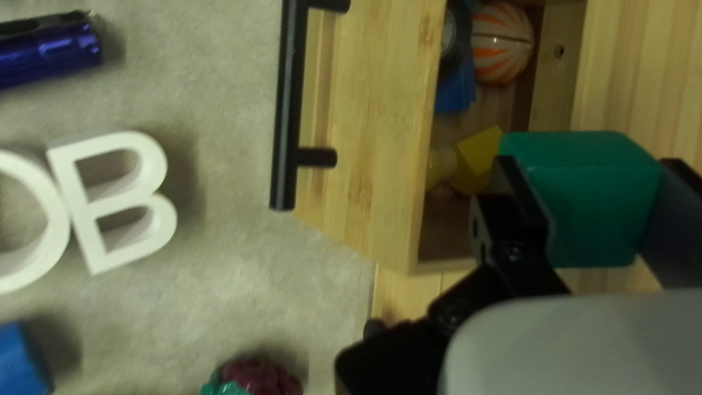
**Question:** I'd like the distance from the camera to the spot at (x=29, y=219). (in centimetres) Leave out the unit.
**Answer:** 27.6

**Question:** Please report the distance between the lens and the open drawer at (x=379, y=88). (in centimetres) Leave out the unit.
**Answer:** 22.4

**Question:** How much farther away does the spot at (x=486, y=170) sit than the spot at (x=163, y=119), in centimetres? Leave out the unit.
**Answer:** 4.6

**Question:** Please report the distance between the lens and the green block at (x=580, y=195). (in centimetres) Leave out the unit.
**Answer:** 14.8

**Question:** Measure the straight-line distance from the green block at (x=580, y=195) to the open drawer at (x=379, y=88). (in centimetres) Leave out the unit.
**Answer:** 10.5

**Question:** Say whether the spot at (x=441, y=191) is located less than 70 centimetres from the camera that shot this.
**Answer:** Yes

**Question:** Next, the distance between the spot at (x=155, y=45) and the spot at (x=189, y=196). (in centimetres) Leave out the unit.
**Answer:** 8.9

